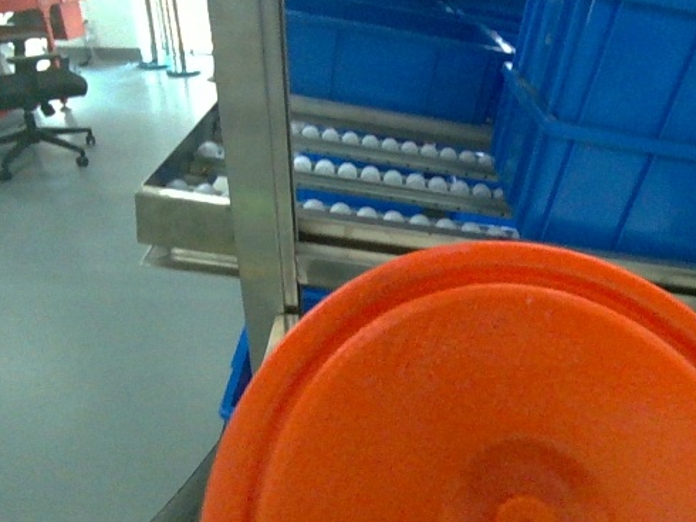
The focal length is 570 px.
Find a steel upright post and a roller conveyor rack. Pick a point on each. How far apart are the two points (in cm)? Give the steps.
Steel upright post: pixel (250, 97), depth ≈ 54.4 cm
Roller conveyor rack: pixel (347, 167), depth ≈ 90.2 cm
Offset in the image plane ≈ 7.1 cm
Depth offset = 90.2 - 54.4 = 35.8 cm
Total distance = sqrt(offset in the image plane^2 + depth offset^2) = sqrt(7.1^2 + 35.8^2) = 36.5 cm
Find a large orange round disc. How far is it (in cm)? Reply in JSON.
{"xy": [526, 418], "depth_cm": 8.3}
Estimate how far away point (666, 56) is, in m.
0.648
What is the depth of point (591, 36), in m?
0.643
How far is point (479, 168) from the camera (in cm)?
101.6
